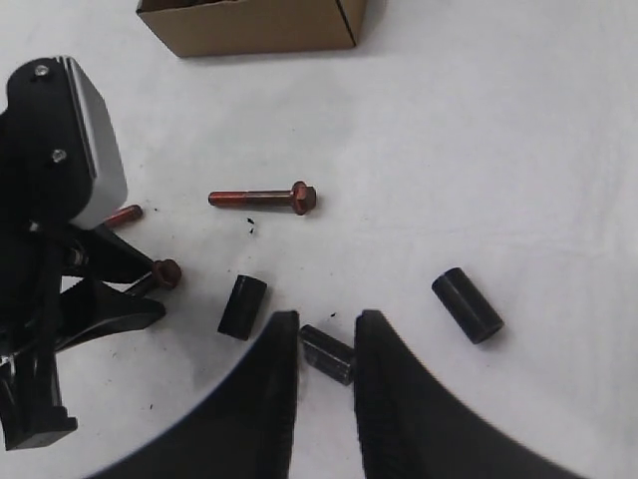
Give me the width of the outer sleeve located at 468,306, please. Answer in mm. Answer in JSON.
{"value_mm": 17}
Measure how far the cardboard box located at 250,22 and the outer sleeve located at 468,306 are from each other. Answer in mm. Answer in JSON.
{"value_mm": 226}
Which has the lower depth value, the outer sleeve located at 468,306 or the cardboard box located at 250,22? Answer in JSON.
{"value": "outer sleeve"}
